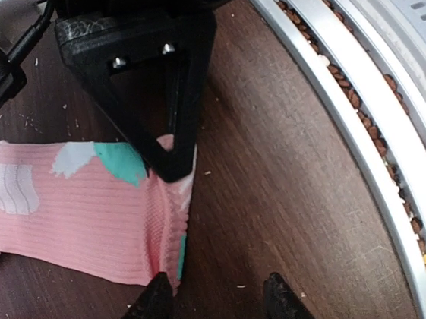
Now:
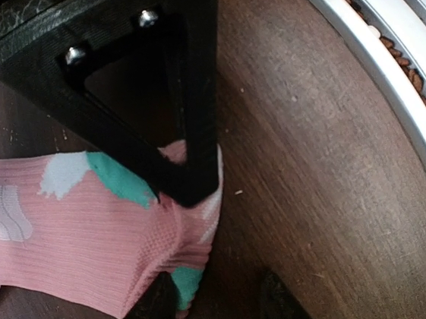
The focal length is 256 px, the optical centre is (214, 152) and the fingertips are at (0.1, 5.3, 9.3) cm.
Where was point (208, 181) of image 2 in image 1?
[186, 164]
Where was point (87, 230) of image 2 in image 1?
[87, 204]
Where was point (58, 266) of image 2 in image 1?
[58, 236]
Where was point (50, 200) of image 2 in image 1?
[59, 178]
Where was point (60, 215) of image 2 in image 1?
[66, 191]
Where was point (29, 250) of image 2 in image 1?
[33, 222]
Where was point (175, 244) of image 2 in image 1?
[162, 213]
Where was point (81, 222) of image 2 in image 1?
[83, 197]
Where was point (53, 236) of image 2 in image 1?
[57, 209]
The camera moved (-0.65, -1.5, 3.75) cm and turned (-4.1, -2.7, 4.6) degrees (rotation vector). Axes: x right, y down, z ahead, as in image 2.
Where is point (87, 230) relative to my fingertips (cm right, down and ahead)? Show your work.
Same point in image 1: (87, 204)
Lens distortion: too large to triangulate
Estimated depth ≈ 11.4 cm
Right of the camera ≈ -6.4 cm
Down from the camera ≈ 3.9 cm
From the fingertips = (right, down, depth) − fingertips = (-6.4, 3.9, 11.4) − (0.1, 5.3, 9.3) = (-6.5, -1.4, 2.1) cm
Would the fingertips close on that exact spot? no
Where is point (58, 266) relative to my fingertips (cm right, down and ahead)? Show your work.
Same point in image 1: (58, 236)
Lens distortion: too large to triangulate
Estimated depth ≈ 11.8 cm
Right of the camera ≈ -8.9 cm
Down from the camera ≈ 6.5 cm
From the fingertips = (right, down, depth) − fingertips = (-8.9, 6.5, 11.8) − (0.1, 5.3, 9.3) = (-9.0, 1.2, 2.5) cm
Would the fingertips close on that exact spot? no
